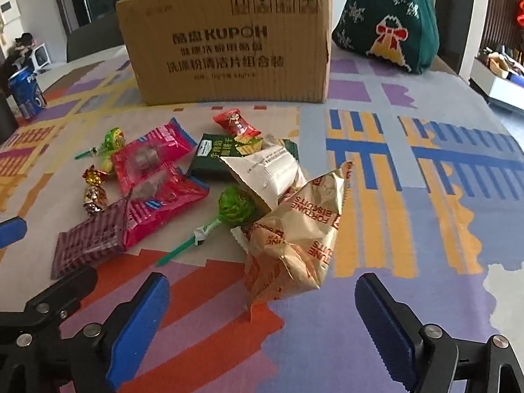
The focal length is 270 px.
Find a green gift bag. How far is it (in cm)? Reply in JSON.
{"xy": [387, 19], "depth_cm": 30.0}
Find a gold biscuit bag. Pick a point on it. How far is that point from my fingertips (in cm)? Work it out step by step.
Where the fingertips would meet: at (264, 273), depth: about 12.9 cm
Gold biscuit bag: at (293, 240), depth: about 11.7 cm
Forward = object depth - fingertip depth = 11.7 - 12.9 = -1.2 cm
Right of the fingertips: about 1.3 cm
Down from the fingertips: about -1.8 cm
Total distance = sqrt(forward^2 + right^2 + down^2) = sqrt((-1.2)^2 + 1.3^2 + (-1.8)^2) = 2.5 cm
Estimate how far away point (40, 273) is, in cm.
16.2
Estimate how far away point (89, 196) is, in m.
0.189
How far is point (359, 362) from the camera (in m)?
0.119
